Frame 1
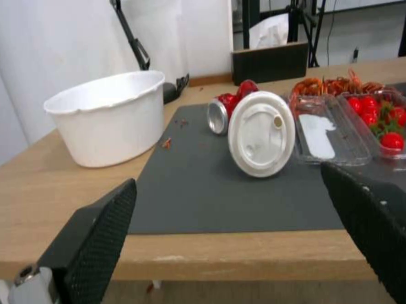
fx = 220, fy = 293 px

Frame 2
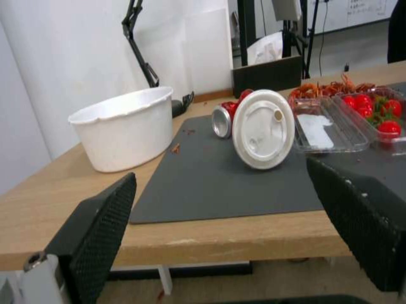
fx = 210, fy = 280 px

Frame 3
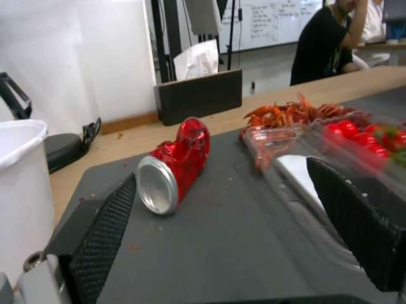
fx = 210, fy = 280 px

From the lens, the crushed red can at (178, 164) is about 0.299 meters away.
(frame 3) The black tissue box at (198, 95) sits 0.589 meters from the camera.
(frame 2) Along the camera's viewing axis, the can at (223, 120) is 0.434 meters out.
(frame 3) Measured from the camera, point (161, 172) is 0.270 meters away.
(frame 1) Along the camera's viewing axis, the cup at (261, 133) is 0.297 meters out.
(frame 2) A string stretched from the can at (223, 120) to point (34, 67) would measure 0.942 meters.
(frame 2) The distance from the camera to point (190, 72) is 0.824 meters.
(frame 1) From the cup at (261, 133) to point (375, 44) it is 3.044 meters.
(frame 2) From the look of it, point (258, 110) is 0.298 meters from the camera.
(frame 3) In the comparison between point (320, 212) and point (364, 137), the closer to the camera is point (320, 212).
